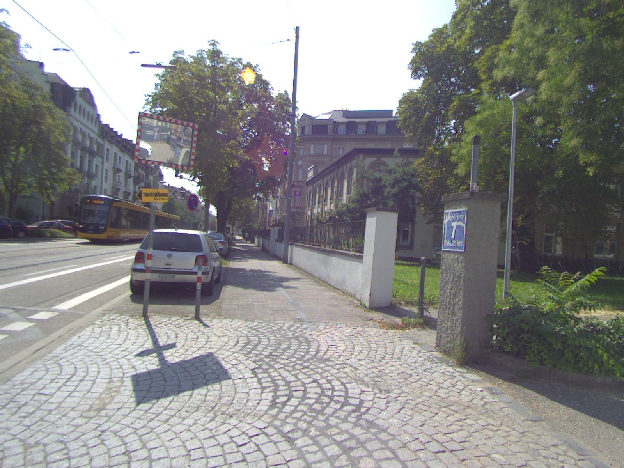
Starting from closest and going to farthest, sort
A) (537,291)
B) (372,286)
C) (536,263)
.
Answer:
(372,286), (537,291), (536,263)

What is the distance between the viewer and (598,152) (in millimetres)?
8608

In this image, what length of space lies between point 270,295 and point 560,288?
883 cm

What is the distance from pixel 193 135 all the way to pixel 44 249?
14.9 meters

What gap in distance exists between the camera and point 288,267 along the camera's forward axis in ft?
50.1

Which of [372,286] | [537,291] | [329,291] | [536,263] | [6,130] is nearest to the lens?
[372,286]

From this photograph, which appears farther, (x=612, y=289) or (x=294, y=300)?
(x=612, y=289)

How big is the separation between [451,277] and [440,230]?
65 centimetres

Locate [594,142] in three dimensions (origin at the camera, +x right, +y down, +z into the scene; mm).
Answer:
(6414, -1987, 8732)

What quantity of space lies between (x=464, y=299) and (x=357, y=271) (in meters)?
3.86

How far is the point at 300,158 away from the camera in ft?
194

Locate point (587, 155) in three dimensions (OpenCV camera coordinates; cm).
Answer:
(631, -174, 882)

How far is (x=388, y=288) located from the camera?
8417mm

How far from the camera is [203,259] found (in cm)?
810

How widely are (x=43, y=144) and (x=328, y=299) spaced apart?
101 ft

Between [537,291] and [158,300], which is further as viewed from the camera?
[537,291]

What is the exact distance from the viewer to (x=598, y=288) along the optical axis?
453 inches

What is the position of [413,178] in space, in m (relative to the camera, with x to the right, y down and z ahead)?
(5.57, -2.91, 20.97)

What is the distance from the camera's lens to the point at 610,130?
27.5 ft

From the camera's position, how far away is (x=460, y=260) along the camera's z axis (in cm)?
454

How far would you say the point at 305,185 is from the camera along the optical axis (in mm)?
48405

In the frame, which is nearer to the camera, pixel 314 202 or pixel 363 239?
pixel 363 239

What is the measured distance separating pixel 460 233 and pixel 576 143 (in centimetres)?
691
